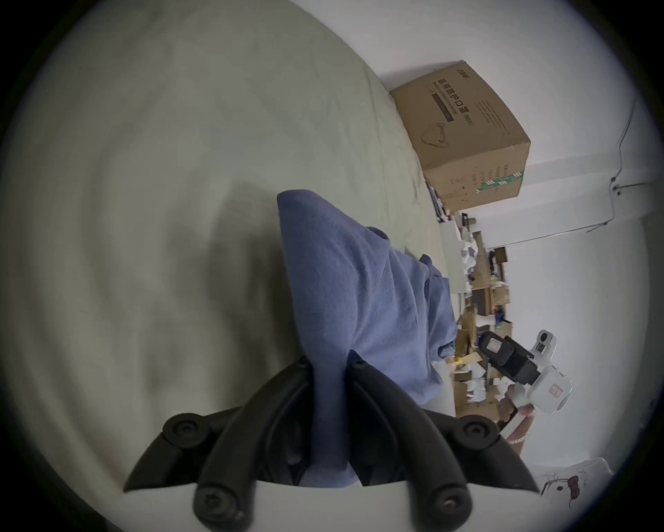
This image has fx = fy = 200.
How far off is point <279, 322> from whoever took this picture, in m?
0.125
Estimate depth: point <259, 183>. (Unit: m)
0.125
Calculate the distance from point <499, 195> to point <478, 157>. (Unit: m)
0.427
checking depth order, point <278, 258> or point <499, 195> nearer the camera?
point <278, 258>
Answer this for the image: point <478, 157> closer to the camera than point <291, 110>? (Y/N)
N.
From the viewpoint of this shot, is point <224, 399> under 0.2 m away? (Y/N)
Y.
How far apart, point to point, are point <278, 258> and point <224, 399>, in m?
0.098
